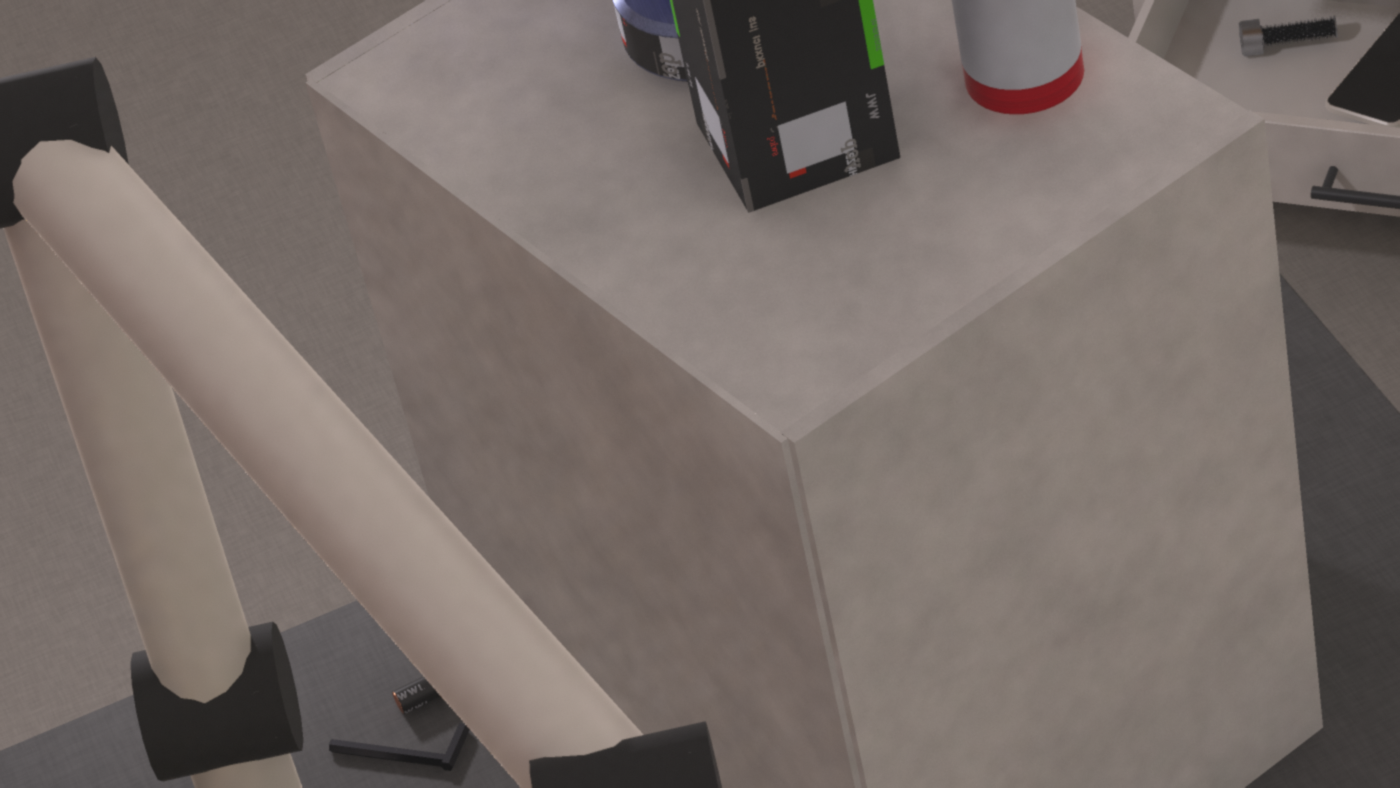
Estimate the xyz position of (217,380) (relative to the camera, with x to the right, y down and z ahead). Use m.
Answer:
(-0.201, -0.006, 1.752)

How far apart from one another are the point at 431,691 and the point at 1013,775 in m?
0.40

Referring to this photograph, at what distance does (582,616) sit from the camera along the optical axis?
2120 millimetres

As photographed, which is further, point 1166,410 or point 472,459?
point 472,459

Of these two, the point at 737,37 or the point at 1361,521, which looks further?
the point at 1361,521

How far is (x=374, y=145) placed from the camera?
199.0cm

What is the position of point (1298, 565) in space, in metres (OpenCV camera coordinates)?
(0.296, 0.085, 2.078)

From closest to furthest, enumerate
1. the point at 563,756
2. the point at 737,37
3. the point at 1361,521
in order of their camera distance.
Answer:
the point at 563,756
the point at 737,37
the point at 1361,521

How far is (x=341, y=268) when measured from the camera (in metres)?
3.81

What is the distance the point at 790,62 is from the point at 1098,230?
0.15m

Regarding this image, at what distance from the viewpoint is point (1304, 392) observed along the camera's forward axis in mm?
2344

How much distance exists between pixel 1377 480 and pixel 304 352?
1625 mm

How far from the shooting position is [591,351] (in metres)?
1.91

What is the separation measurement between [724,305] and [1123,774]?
1.211ft

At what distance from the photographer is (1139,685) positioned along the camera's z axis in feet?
6.69

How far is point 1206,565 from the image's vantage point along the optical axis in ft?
6.65

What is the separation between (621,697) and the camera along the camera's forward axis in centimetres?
214.0
